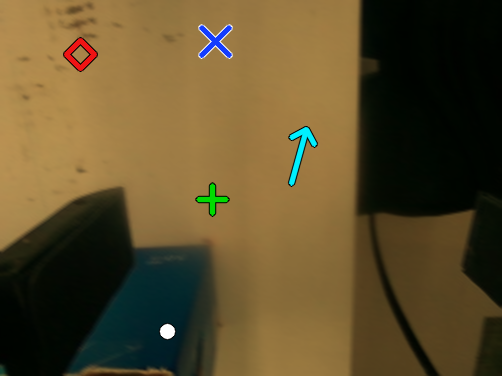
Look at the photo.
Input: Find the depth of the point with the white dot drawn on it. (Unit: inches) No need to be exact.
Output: From the viewpoint of this photo, the point with the white dot drawn on it is 8 in away.
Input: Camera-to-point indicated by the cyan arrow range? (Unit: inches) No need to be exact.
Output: Along the camera's viewing axis, the point indicated by the cyan arrow is 12 in out.
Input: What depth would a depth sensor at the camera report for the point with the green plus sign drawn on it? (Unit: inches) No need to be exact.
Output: Along the camera's viewing axis, the point with the green plus sign drawn on it is 13 in out.
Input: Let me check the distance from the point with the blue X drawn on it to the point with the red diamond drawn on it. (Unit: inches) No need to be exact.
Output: The actual distance between the point with the blue X drawn on it and the point with the red diamond drawn on it is close to 5 in.
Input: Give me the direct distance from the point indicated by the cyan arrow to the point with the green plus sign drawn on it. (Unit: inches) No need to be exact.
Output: The 3D distance between the point indicated by the cyan arrow and the point with the green plus sign drawn on it comes to 4 in.
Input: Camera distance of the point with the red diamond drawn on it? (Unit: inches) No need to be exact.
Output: The photo places the point with the red diamond drawn on it at a depth of 12 in.
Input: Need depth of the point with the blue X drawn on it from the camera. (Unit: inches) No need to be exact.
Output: The point with the blue X drawn on it lies at roughly 12 in from the camera.
